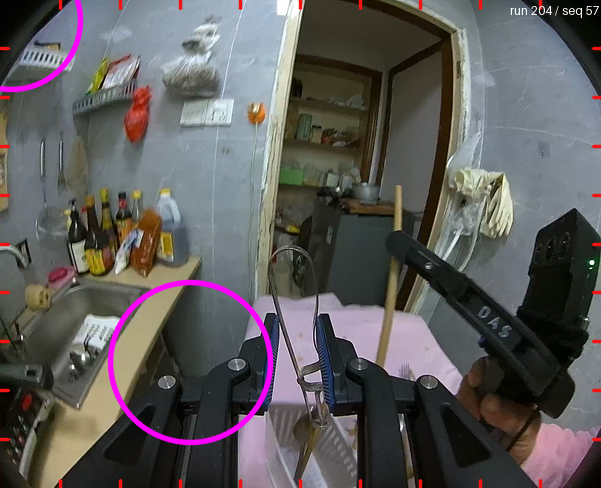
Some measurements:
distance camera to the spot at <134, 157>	600 millimeters
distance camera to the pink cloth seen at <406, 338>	531 millimeters
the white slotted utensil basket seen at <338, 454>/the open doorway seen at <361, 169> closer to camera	the white slotted utensil basket
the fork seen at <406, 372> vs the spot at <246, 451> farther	the fork seen at <406, 372>
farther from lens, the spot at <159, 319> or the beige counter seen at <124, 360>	the spot at <159, 319>
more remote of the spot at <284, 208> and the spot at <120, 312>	the spot at <284, 208>
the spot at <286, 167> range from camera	1803 millimeters
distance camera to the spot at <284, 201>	2055 millimeters
